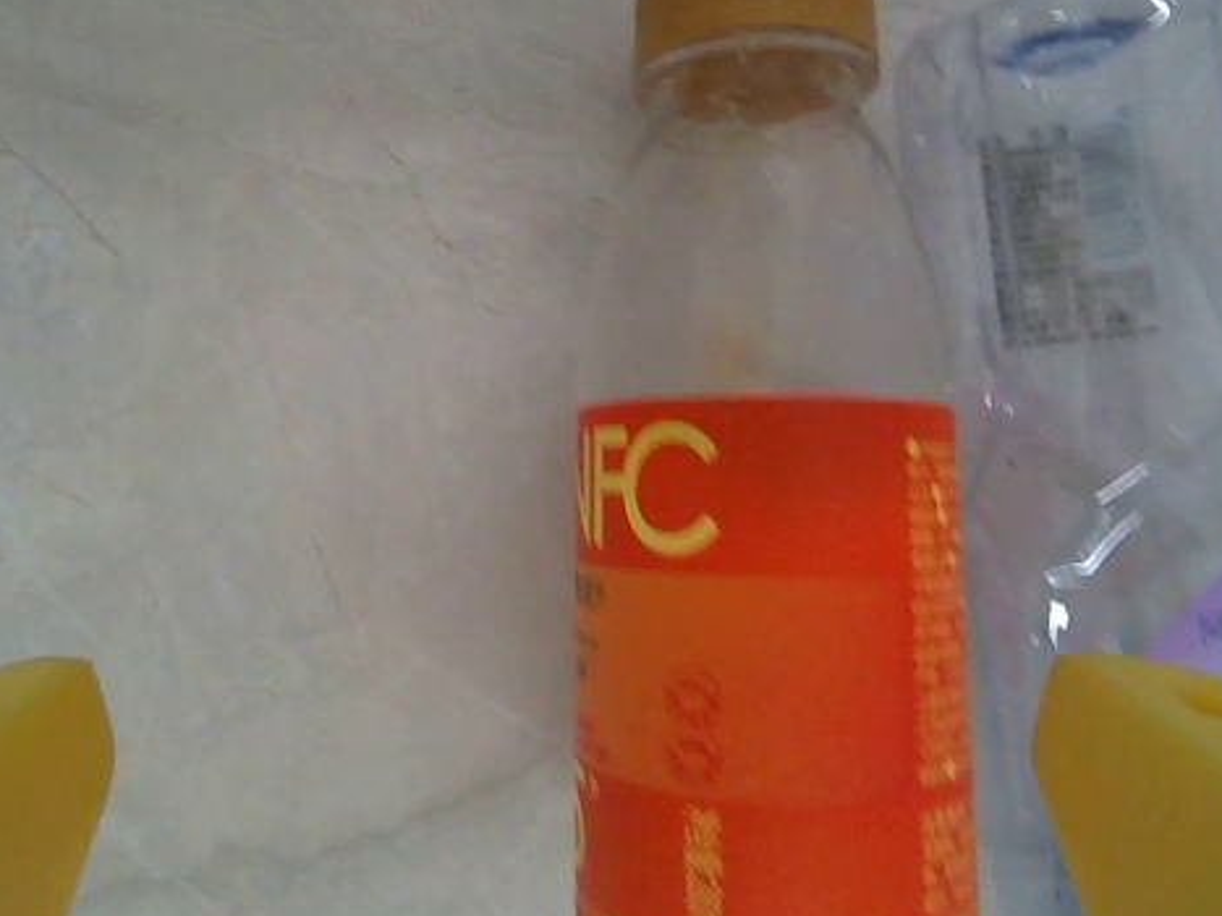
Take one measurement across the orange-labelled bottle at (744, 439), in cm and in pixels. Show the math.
Physical size ~ 5.3 cm
Endpoints: (579, 439), (953, 439)
Size in the image = 953 - 579 = 374 px
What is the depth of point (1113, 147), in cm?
19.8
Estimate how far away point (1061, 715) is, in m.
0.091
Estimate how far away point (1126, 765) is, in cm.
8.2
